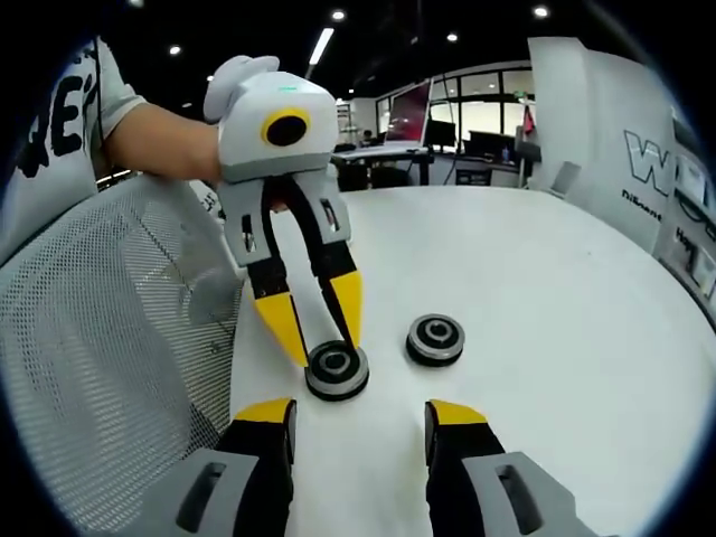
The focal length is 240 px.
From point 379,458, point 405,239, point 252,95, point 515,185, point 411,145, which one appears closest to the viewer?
point 252,95

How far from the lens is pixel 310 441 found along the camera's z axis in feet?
0.39

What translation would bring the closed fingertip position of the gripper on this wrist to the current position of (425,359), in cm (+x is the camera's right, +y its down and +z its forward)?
(4.0, -1.0, 2.5)

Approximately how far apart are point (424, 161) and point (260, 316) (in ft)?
2.32

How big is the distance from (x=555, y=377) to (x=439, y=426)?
134 millimetres

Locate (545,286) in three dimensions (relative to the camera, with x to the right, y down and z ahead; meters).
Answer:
(0.221, 0.004, 0.221)

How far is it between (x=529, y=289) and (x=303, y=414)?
0.26m

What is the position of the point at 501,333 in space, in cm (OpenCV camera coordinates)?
(12.1, 4.3, 17.5)

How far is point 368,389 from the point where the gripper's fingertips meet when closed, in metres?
0.02

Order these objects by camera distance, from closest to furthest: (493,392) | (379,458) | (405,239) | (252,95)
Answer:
(252,95), (379,458), (493,392), (405,239)

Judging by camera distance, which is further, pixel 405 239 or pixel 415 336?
pixel 405 239

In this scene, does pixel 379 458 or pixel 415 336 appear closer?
pixel 379 458

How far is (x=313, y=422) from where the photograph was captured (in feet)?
0.42

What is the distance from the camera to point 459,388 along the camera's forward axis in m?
0.14

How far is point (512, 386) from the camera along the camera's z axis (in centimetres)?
13.4

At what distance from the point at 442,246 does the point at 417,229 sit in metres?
0.06

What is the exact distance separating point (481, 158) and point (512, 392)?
2.28 m

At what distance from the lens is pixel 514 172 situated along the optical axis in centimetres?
169.2

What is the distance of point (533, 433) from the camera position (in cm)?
10.1

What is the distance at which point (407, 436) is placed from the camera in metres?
0.12

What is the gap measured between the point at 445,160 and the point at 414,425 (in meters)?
2.03

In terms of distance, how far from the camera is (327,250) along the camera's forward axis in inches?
5.71

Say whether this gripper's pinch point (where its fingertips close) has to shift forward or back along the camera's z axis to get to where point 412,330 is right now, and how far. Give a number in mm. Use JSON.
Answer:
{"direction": "forward", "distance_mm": 40}

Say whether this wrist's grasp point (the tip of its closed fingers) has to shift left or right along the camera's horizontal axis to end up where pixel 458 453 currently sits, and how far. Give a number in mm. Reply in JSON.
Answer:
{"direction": "right", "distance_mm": 27}

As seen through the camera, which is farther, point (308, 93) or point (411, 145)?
point (411, 145)

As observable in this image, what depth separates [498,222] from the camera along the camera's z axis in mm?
388

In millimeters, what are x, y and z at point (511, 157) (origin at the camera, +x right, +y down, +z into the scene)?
(1490, -1249, 1746)
